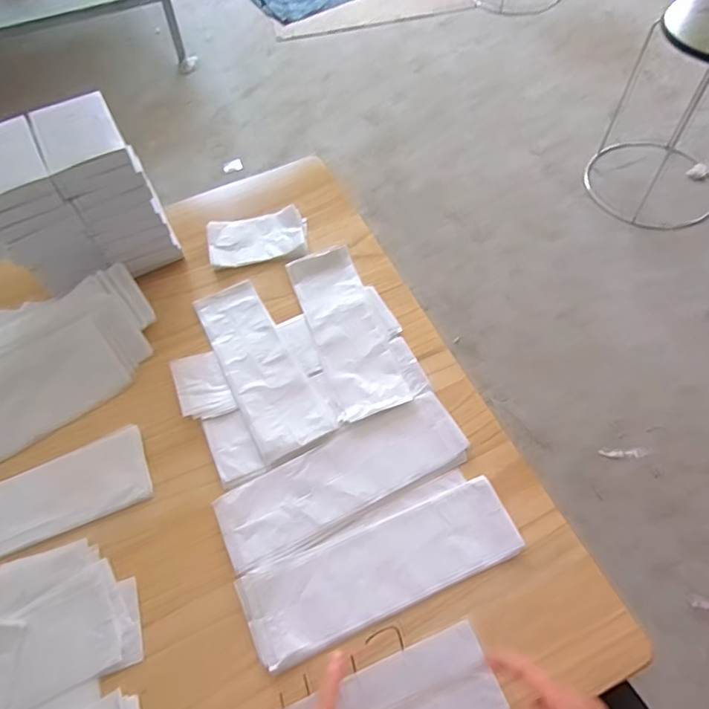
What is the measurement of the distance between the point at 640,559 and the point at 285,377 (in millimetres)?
757

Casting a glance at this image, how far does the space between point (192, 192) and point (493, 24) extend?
1112 mm

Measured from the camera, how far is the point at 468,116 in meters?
1.447

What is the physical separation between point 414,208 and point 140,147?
32.55 inches

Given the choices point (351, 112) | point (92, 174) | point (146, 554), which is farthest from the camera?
point (351, 112)

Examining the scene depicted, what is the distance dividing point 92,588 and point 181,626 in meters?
0.090

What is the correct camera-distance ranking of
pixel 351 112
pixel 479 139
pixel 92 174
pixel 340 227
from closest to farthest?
pixel 92 174 < pixel 340 227 < pixel 479 139 < pixel 351 112

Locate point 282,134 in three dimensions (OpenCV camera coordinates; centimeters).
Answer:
(-21.1, -64.6, 152.0)

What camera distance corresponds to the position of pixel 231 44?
1.677 metres

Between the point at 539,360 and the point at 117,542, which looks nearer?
the point at 117,542

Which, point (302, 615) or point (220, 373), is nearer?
point (302, 615)

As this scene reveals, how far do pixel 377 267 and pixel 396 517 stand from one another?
31.9 centimetres

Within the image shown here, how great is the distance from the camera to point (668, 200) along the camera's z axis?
1.275 meters

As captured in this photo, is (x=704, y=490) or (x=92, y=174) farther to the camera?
(x=704, y=490)

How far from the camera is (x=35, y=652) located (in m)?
0.453

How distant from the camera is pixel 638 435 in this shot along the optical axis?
104.9 cm

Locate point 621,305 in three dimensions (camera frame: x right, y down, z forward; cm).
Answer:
(59.1, -10.9, 114.4)

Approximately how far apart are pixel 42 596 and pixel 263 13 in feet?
6.180

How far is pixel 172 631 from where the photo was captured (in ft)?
1.550

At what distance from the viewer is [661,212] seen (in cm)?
126.6

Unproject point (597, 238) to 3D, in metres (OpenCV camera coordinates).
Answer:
(0.593, -0.284, 1.264)

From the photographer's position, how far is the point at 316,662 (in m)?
0.456

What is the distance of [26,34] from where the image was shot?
165.8 centimetres
